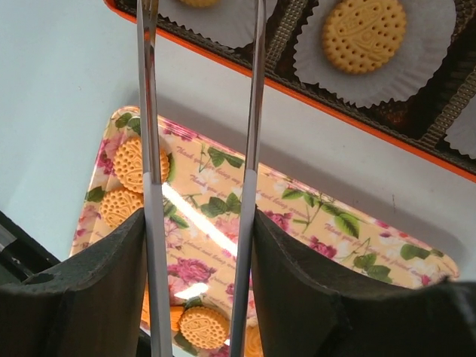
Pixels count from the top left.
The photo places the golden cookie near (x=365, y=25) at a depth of 19.9 cm.
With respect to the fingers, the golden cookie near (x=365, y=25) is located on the right.
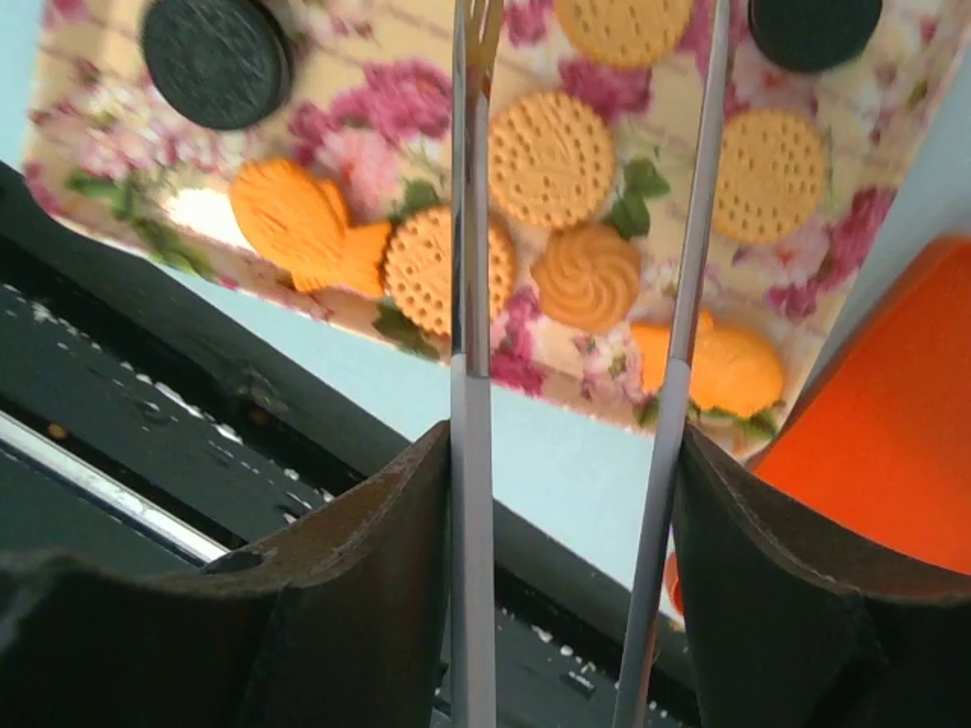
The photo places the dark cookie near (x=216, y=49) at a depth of 21.3 cm.
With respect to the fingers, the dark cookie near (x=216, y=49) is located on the left.
